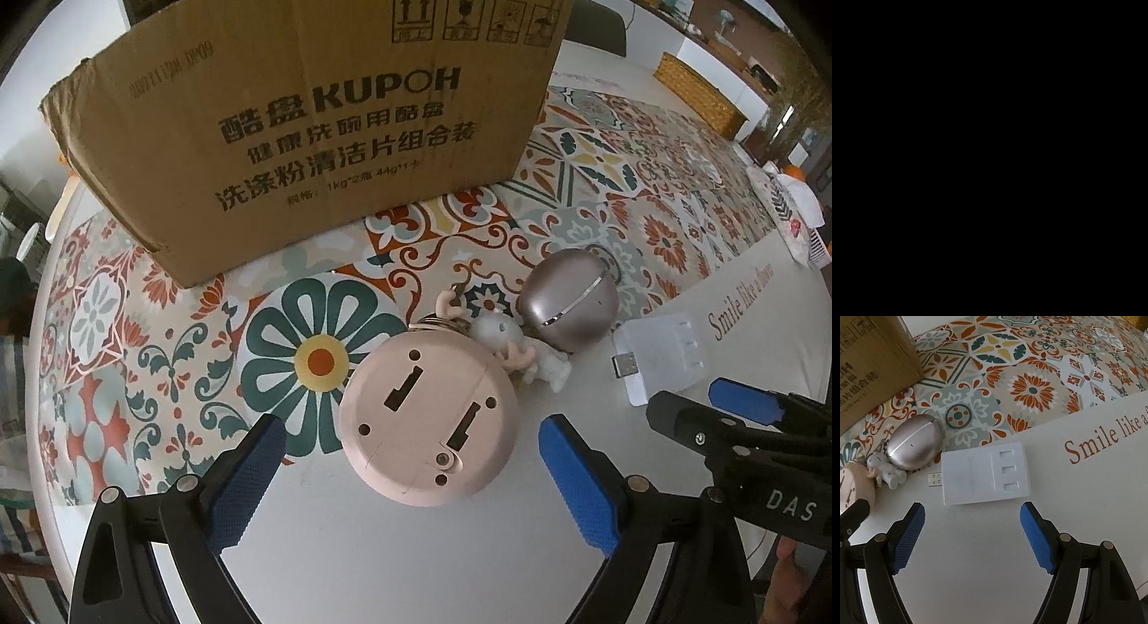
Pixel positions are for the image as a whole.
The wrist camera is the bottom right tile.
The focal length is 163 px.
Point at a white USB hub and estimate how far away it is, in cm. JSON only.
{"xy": [986, 475], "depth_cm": 13.5}
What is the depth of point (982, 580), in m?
0.13
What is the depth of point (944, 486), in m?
0.14
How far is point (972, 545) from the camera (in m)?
0.14
